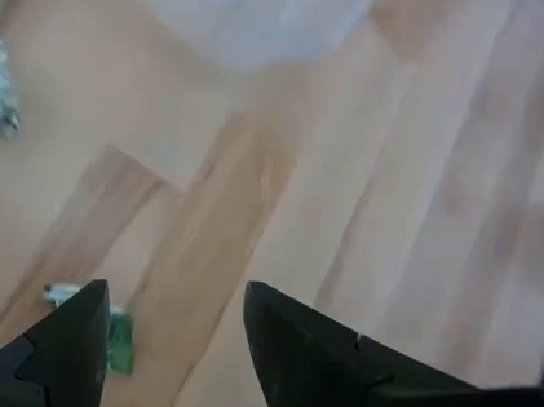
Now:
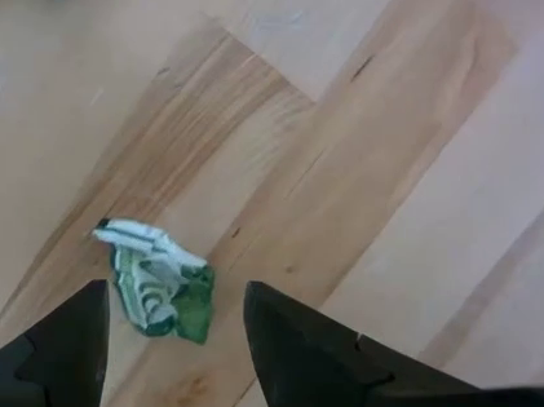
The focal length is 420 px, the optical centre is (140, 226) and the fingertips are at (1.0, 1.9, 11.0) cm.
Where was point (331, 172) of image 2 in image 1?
[203, 238]
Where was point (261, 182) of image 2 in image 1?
[156, 247]
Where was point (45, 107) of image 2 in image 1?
out of view
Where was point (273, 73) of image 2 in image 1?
[154, 176]
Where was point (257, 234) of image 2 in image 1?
[159, 288]
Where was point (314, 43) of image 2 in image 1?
[178, 156]
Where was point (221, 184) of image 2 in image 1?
[129, 253]
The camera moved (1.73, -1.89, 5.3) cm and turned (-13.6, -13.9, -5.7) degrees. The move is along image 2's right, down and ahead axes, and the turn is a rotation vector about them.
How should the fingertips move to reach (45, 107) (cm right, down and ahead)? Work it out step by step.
In image 1: out of view, so can't triangulate
Depth ≈ 14.1 cm
Right of the camera = (x − centre x) × depth ÷ focal length = (45 − 140) × 14.1 ÷ 420 = -3.2 cm
Down from the camera = (y − centre y) × depth ÷ focal length = (107 − 226) × 14.1 ÷ 420 = -4.0 cm
From the fingertips = (right, down, depth) − fingertips = (-3.2, -4.0, 14.1) − (1.0, 1.9, 11.0) = (-4.2, -5.9, 3.1) cm
Would the fingertips close on that exact spot? no
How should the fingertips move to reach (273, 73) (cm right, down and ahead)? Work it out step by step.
In image 1: (154, 176)
Lens distortion: small
Corrected for the turn = (154, 176) rotated by (13.6, 13.9, 5.7) degrees = (274, 72)
Shift in x = 274 − 273 = 1 px, too small to triangulate
Depth ≈ 14.7 cm
Right of the camera = (x − centre x) × depth ÷ focal length = (273 − 140) × 14.7 ÷ 420 = 4.7 cm
Down from the camera = (y − centre y) × depth ÷ focal length = (73 − 226) × 14.7 ÷ 420 = -5.4 cm
From the fingertips = (right, down, depth) − fingertips = (4.7, -5.4, 14.7) − (1.0, 1.9, 11.0) = (3.7, -7.3, 3.7) cm
Would the fingertips close on that exact spot? no
